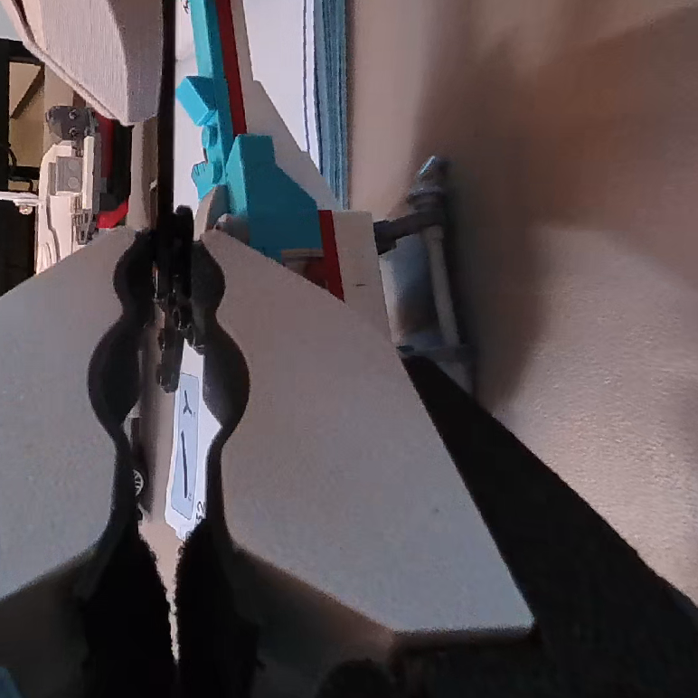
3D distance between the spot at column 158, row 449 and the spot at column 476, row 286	21.9 cm
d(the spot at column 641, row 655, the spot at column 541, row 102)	9.7 cm
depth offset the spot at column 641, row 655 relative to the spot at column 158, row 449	-26.0 cm
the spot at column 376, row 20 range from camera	17.7 cm
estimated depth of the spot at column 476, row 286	15.4 cm
